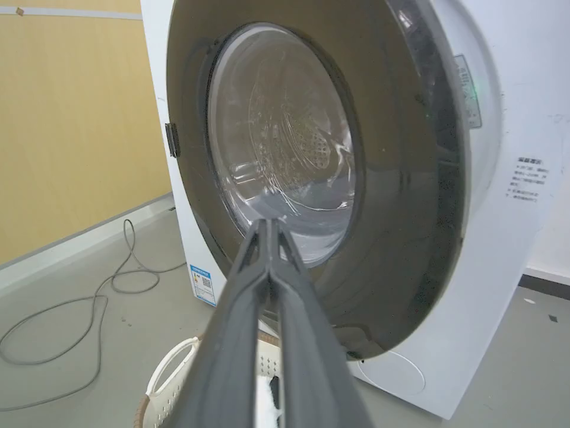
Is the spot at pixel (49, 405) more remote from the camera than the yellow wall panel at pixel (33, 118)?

No

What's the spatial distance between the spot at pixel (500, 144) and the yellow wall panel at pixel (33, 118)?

111.4 cm

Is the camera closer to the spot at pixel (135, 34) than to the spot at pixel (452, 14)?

No

